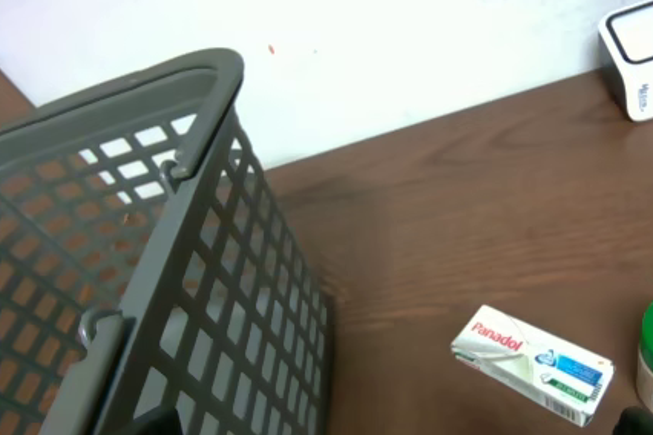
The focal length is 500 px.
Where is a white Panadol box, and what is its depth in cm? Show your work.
Pixel: (538, 363)
Edges: (465, 328), (602, 396)
Apparent span = sqrt((602 - 465)**2 + (396 - 328)**2) = 153 px
True span ~ 12.1 cm
Distance from the camera = focal length * true span / apparent span = 500 * 12.1 / 153 = 39.5 cm
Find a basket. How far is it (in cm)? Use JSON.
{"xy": [95, 227], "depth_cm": 45.1}
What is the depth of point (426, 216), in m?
0.583
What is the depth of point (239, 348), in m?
0.294
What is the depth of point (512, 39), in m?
0.642
